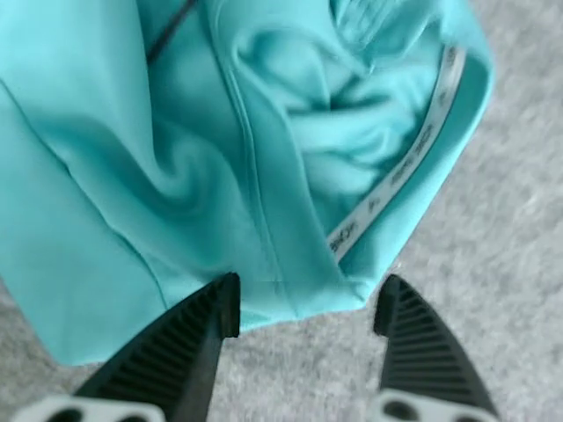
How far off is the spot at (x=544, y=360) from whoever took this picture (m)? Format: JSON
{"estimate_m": 0.159}
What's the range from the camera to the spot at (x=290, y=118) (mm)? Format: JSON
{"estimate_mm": 136}
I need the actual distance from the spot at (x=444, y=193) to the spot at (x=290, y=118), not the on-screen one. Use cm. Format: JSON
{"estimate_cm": 7.1}
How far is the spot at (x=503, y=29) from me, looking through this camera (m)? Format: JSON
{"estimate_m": 0.164}
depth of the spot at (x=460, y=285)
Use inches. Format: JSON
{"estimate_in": 6.3}
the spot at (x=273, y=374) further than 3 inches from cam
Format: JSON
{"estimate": true}
